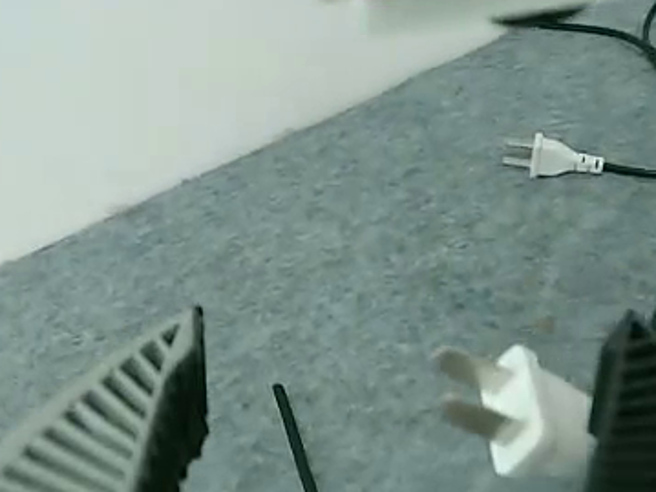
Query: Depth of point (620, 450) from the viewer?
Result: 9.7 cm
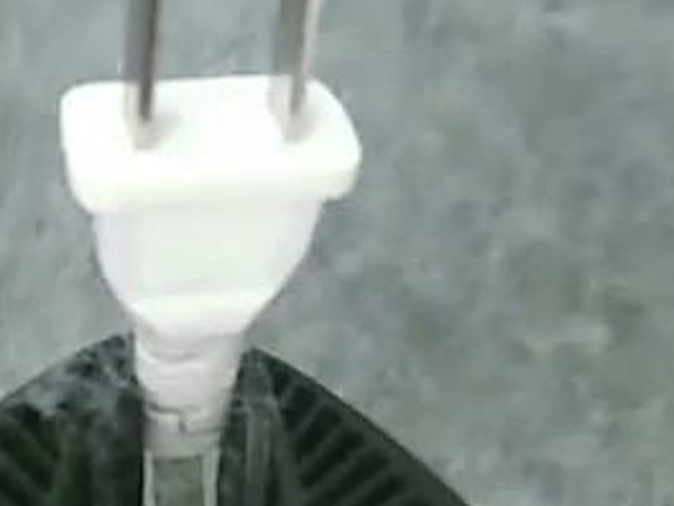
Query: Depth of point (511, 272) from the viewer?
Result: 26.7 cm
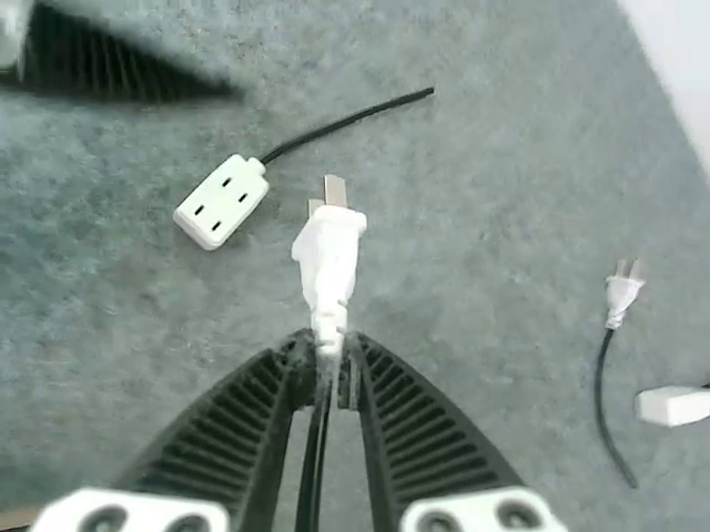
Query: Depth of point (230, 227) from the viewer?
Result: 27.2 cm
